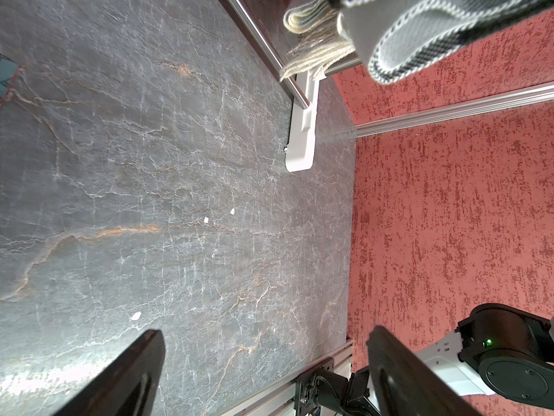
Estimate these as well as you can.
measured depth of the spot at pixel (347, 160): 31.4 in
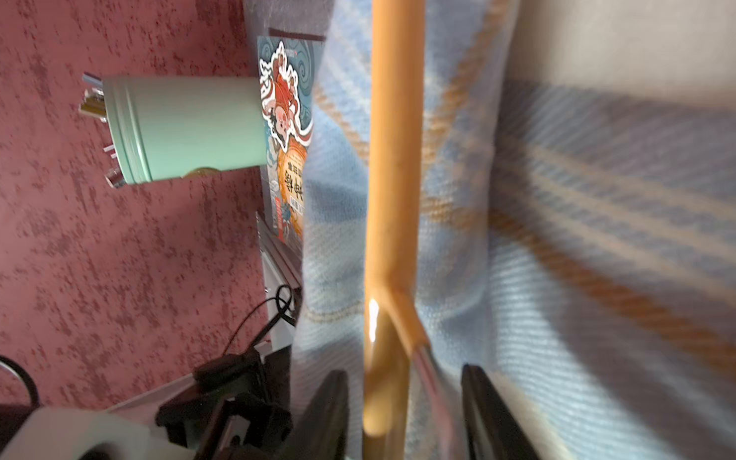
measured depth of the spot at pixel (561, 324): 3.9 in
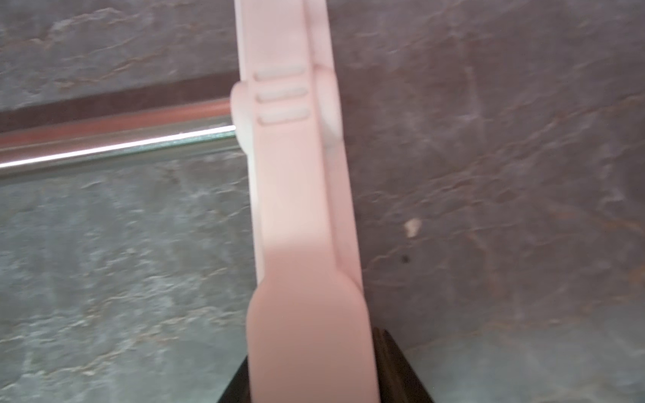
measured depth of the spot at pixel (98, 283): 4.4 in
